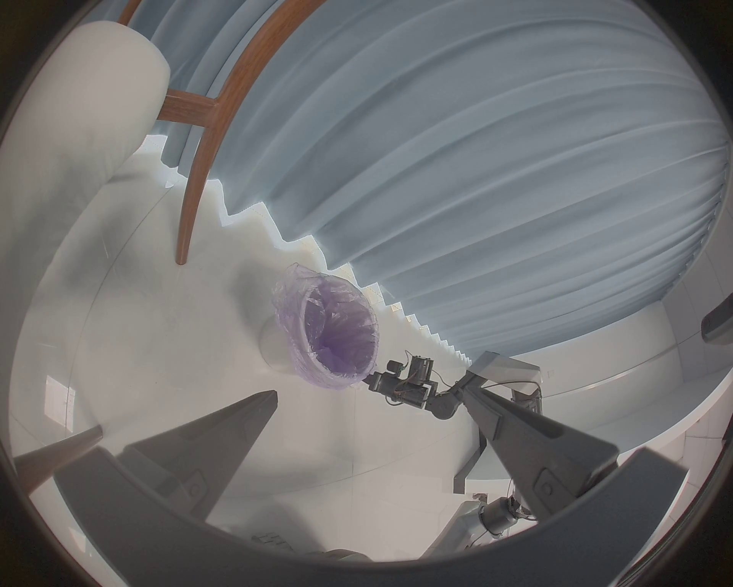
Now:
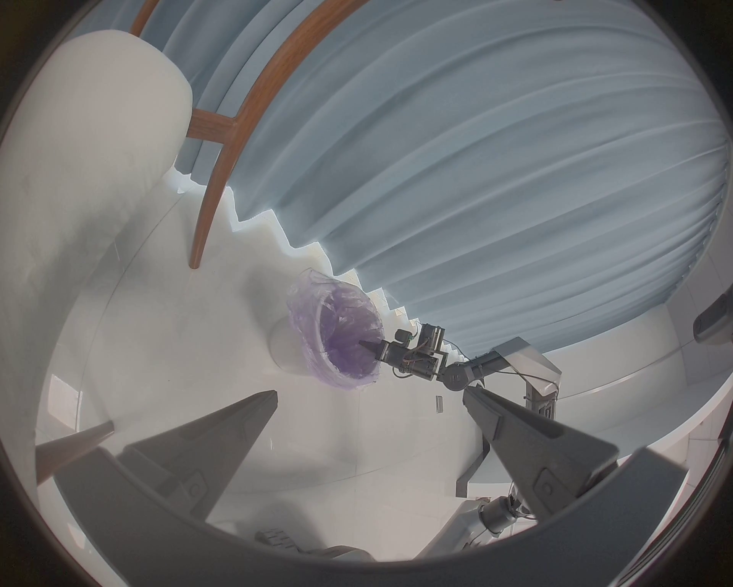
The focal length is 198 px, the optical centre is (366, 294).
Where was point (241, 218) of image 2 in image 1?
[230, 212]
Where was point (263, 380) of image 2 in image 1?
[256, 380]
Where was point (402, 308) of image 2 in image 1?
[398, 304]
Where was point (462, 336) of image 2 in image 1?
[460, 331]
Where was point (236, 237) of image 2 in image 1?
[226, 231]
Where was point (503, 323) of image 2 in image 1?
[501, 318]
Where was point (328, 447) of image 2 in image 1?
[325, 448]
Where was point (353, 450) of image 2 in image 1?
[350, 450]
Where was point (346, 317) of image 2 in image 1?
[339, 313]
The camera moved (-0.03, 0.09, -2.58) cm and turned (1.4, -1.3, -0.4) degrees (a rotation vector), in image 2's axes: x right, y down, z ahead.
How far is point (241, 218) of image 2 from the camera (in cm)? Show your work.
In image 1: (230, 212)
Lens distortion: too large to triangulate
Estimated depth ~ 52.3 cm
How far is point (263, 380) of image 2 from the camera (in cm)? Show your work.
In image 1: (256, 380)
Lens distortion: too large to triangulate
Estimated depth ~ 47.6 cm
